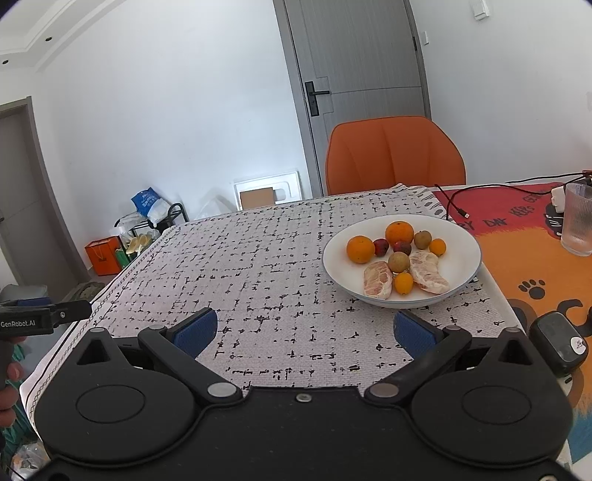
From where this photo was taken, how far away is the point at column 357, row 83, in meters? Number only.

1.52

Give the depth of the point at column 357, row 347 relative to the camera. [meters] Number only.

0.26

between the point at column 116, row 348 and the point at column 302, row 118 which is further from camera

point at column 302, row 118

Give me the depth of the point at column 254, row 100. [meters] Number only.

1.63

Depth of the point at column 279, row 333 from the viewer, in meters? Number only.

0.30

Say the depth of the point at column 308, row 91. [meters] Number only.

1.57

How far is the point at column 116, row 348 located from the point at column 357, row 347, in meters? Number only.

0.24

